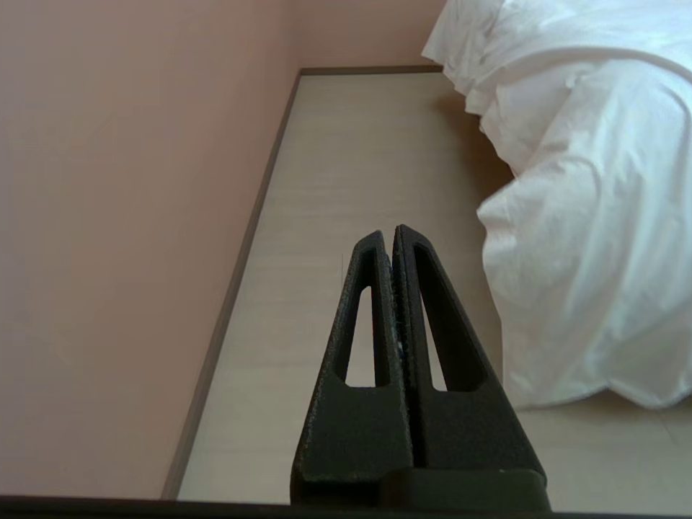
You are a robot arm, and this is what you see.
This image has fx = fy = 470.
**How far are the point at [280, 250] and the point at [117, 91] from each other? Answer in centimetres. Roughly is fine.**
Roughly 75 centimetres in a straight line.

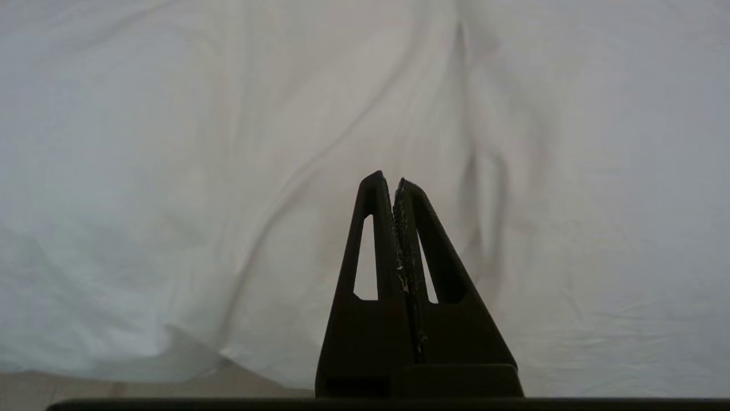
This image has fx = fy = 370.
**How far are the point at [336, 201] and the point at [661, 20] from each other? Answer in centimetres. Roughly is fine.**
Roughly 28 centimetres in a straight line.

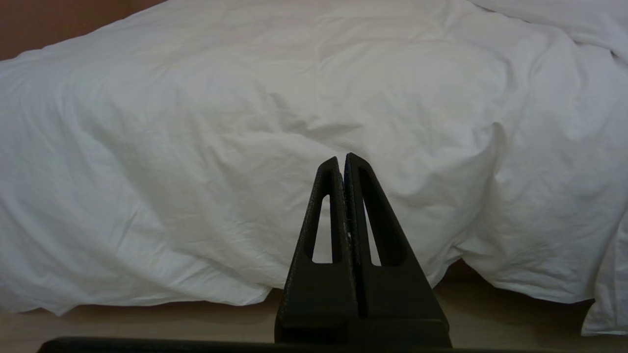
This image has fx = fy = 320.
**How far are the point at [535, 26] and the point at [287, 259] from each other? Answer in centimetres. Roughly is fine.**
Roughly 71 centimetres in a straight line.

